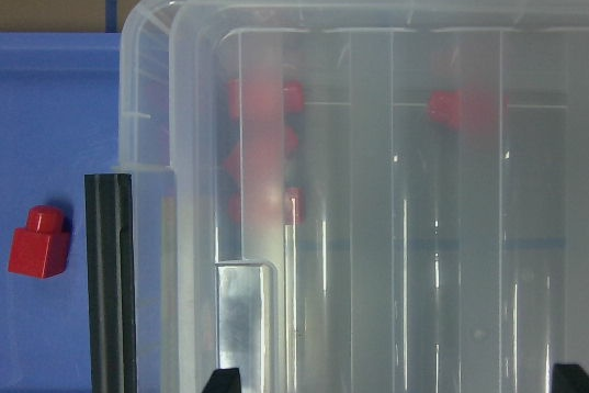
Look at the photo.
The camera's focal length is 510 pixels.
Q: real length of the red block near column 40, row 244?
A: About 0.059 metres
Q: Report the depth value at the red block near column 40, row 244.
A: About 0.419 metres
